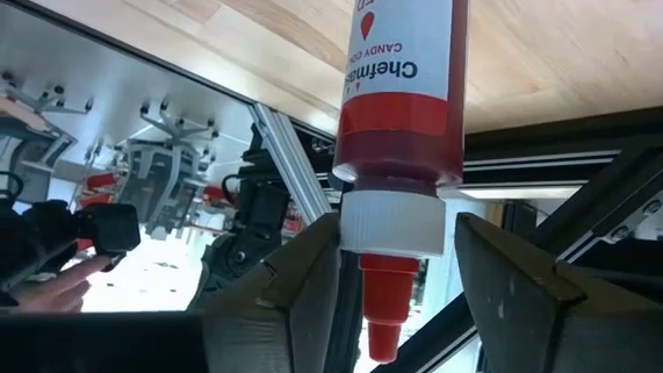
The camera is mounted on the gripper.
the red bottle seen at (398,149) relative to the jaws, all three axes please
In m, please. Left: 0.003 m, up: 0.028 m and back: 0.006 m.
